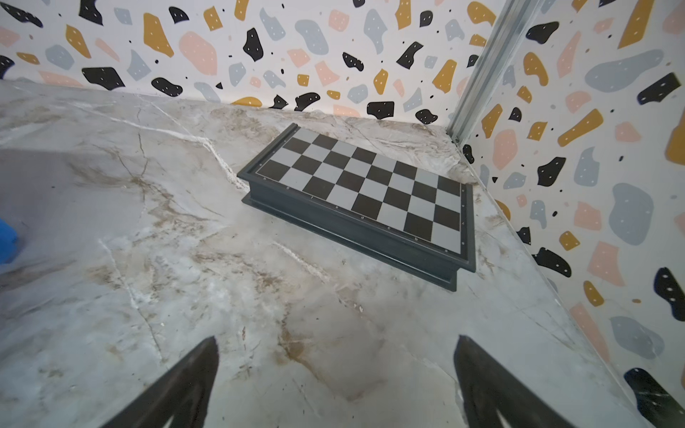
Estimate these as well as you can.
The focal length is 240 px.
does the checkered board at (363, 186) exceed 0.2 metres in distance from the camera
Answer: yes
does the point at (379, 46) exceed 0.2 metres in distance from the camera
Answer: yes
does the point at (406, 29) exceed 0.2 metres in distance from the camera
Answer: yes
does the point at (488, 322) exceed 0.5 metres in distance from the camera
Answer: no
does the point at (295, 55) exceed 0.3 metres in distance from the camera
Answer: yes
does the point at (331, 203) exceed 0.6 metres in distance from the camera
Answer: no
